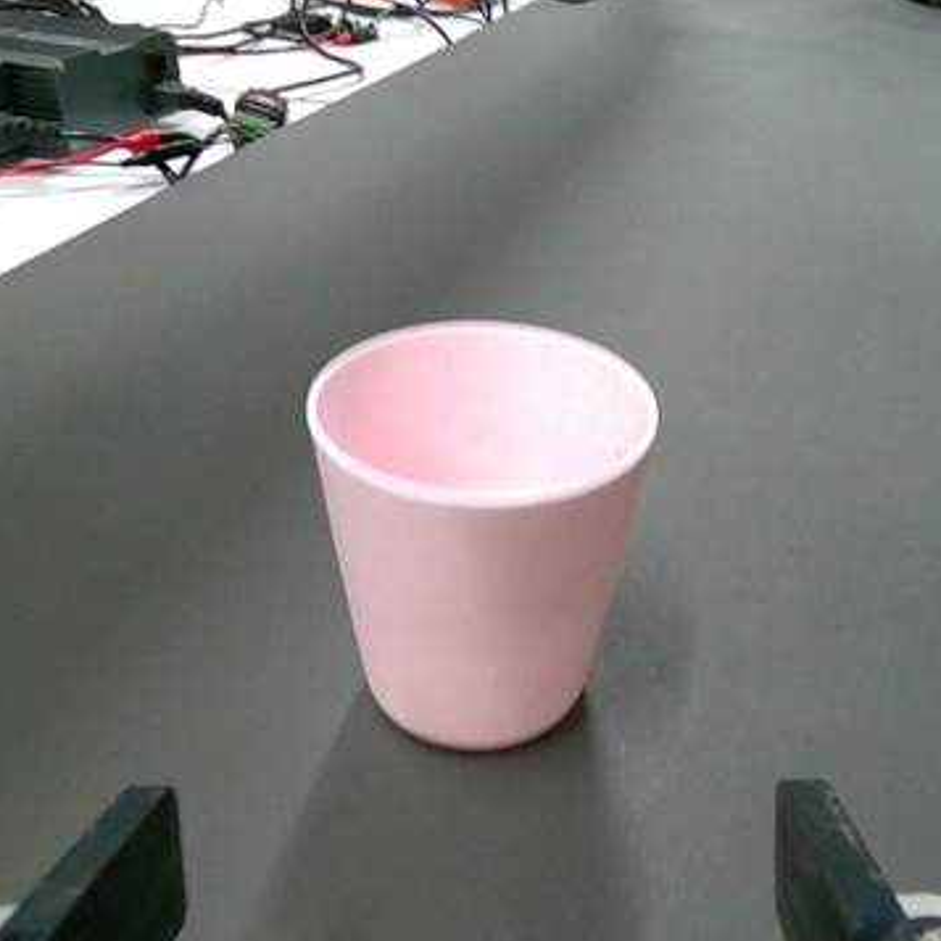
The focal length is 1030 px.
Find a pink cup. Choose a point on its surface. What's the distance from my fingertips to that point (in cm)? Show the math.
Where the fingertips would meet: pixel (484, 853), depth: about 16.4 cm
Pink cup: pixel (478, 444), depth: about 26.2 cm
Ahead = object depth - fingertip depth = 26.2 - 16.4 = 9.8 cm
Right of the fingertips: about -0.8 cm
Down from the fingertips: about -6.8 cm
Distance = sqrt(ahead^2 + right^2 + down^2) = sqrt(9.8^2 + (-0.8)^2 + (-6.8)^2) = 12.0 cm
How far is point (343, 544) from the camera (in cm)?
21.9
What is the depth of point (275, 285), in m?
0.472
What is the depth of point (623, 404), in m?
0.239
